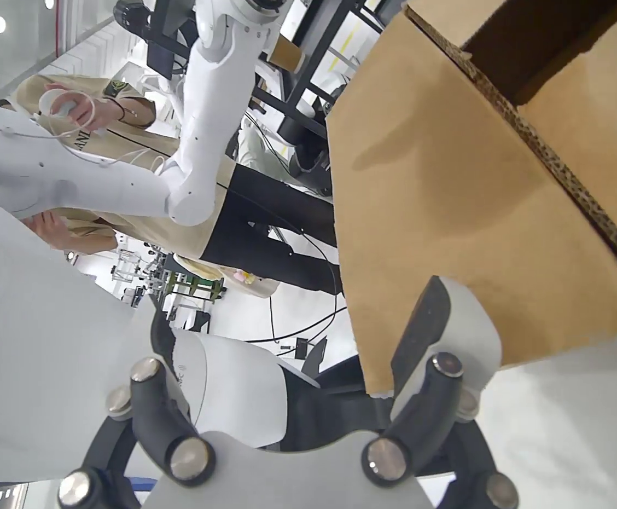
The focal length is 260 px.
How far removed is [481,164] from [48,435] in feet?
1.384

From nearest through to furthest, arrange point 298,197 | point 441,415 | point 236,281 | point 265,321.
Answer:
point 441,415
point 298,197
point 236,281
point 265,321

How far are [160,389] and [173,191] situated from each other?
1.644 feet

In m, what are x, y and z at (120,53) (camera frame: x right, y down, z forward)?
(-3.063, -3.280, 4.066)

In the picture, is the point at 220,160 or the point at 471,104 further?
the point at 220,160

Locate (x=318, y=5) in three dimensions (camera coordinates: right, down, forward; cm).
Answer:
(2.7, -71.2, 74.3)

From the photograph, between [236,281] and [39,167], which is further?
[236,281]

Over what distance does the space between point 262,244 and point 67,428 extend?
697 millimetres

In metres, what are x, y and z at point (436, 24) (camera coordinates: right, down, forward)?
(0.093, -0.168, 0.189)

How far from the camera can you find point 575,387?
0.187m

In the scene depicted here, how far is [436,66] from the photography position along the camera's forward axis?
180 mm

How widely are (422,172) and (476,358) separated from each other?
120mm

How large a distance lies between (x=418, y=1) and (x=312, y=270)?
33.82 inches

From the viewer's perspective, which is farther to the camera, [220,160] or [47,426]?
[220,160]

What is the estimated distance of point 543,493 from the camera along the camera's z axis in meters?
0.179

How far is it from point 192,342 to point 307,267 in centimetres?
63.9

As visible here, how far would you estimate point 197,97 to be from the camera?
1.390ft

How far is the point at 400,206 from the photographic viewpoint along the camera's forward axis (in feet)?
0.551

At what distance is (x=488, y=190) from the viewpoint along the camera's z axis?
0.425 ft

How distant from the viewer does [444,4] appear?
189mm

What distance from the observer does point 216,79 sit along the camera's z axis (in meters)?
0.399

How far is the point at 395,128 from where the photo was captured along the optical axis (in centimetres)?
19.3

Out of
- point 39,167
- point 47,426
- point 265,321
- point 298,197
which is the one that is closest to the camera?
point 47,426
